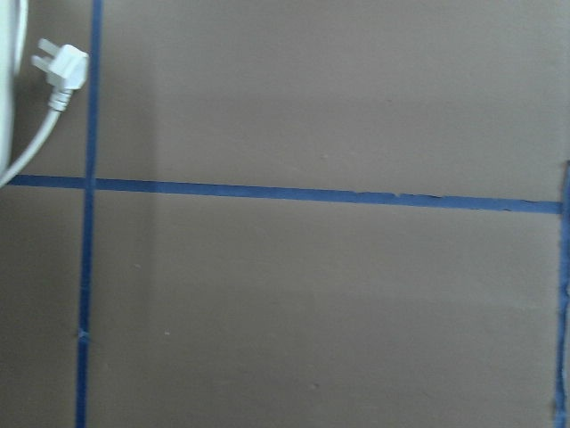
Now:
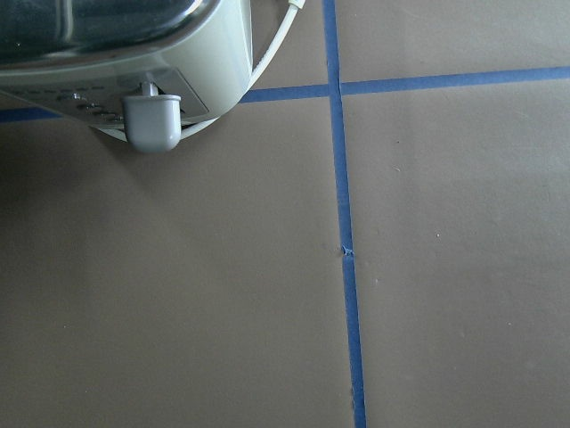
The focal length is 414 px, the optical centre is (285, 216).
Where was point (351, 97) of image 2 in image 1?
[103, 192]
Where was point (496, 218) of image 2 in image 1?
[224, 326]
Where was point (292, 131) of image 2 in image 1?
[48, 217]
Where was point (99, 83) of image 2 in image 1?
out of view
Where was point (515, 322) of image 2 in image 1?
out of view
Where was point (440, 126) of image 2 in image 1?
[180, 230]
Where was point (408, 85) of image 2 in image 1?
[155, 188]
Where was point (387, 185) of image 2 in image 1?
[126, 279]
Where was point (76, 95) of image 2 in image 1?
out of view
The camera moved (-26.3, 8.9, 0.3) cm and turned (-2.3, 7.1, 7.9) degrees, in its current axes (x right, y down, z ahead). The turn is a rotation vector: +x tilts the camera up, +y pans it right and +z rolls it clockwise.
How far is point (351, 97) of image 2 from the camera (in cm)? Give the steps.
In image 1: (103, 192)
Lens distortion: small
With the camera's turn undone = (103, 192) rotated by (2.3, -7.1, -7.9) degrees = (35, 204)
Disparity in x = 35 - 351 = -316 px
Pixels from centre = 35 - 285 = -250 px
Depth = (focal length · move right - pixels from centre · move ahead) / disparity = (414 · (-26.3) - (-250) · 0.3) / (-316) = (-10888.2 - (-75)) / (-316) = -10813.2 / (-316) = 34.2 cm
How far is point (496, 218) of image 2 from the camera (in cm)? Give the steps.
In image 1: (224, 326)
Lens distortion: small
With the camera's turn undone = (224, 326) rotated by (2.3, -7.1, -7.9) degrees = (186, 322)
Disparity in x = 186 - 496 = -310 px
Pixels from centre = 186 - 285 = -99 px
Depth = (focal length · move right - pixels from centre · move ahead) / disparity = (414 · (-26.3) - (-99) · 0.3) / (-310) = (-10888.2 - (-29.7)) / (-310) = -10858.5 / (-310) = 35.0 cm
